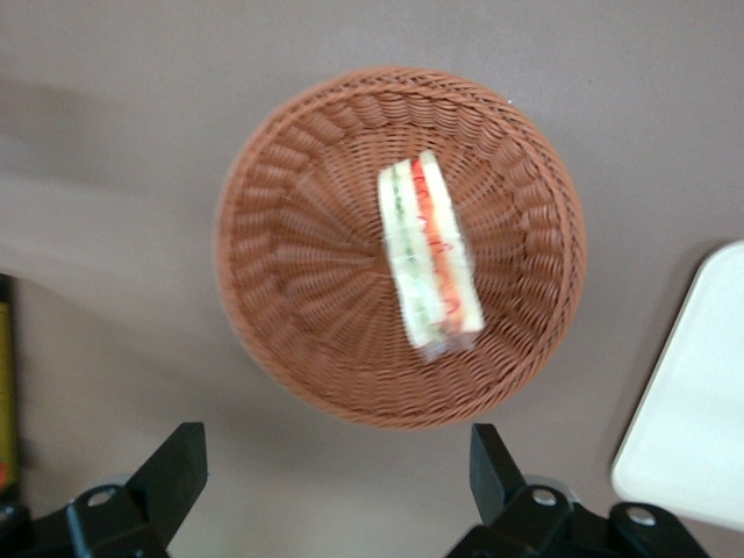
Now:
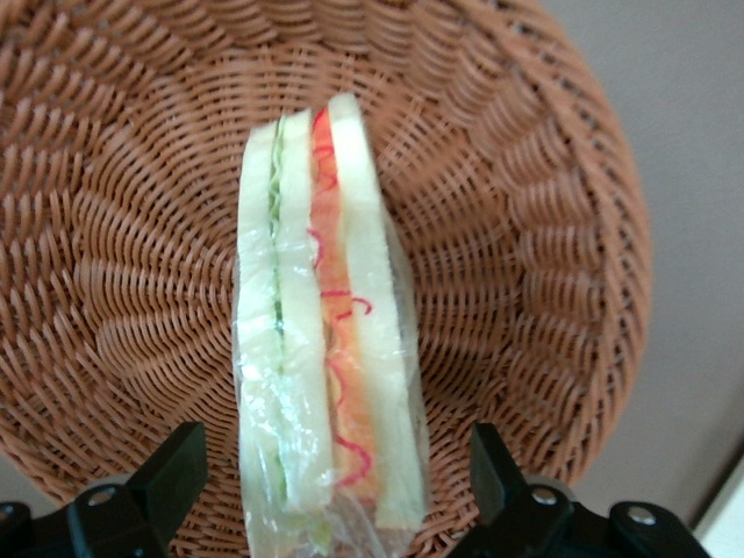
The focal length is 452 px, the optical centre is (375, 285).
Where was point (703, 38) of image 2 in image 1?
[611, 104]
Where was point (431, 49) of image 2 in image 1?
[468, 126]
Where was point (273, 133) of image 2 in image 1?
[392, 172]
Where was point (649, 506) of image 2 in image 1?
on the gripper
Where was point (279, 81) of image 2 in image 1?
[389, 144]
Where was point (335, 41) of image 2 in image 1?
[417, 122]
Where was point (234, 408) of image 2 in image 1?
[364, 327]
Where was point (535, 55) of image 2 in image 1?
[517, 130]
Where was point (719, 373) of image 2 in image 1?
[648, 287]
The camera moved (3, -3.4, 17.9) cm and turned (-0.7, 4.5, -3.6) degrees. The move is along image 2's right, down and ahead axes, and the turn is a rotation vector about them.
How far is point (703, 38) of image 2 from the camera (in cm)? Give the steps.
Same point in image 1: (611, 104)
Lens distortion: small
Without the rotation = (611, 104) rotated by (0.7, -4.5, 3.6) degrees = (579, 118)
Disparity in x = 579 - 703 = -124 px
Pixels from centre = 579 - 375 = 204 px
Depth = (focal length * move right - pixels from centre * move ahead) / disparity = (452 * 3 - 204 * 17.9) / (-124) = (1356 - 3651.6) / (-124) = -2295.6 / (-124) = 18.5 cm
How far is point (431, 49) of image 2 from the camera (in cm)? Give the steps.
Same point in image 1: (468, 126)
Lens distortion: small
Without the rotation = (468, 126) rotated by (0.7, -4.5, 3.6) degrees = (442, 127)
Disparity in y = 127 - 49 = 78 px
Pixels from centre = 127 - 285 = -158 px
Depth = (focal length * move down - pixels from centre * move ahead) / disparity = (452 * (-3.4) - (-158) * 17.9) / 78 = (-1536.8 - (-2828.2)) / 78 = 1291.4 / 78 = 16.6 cm
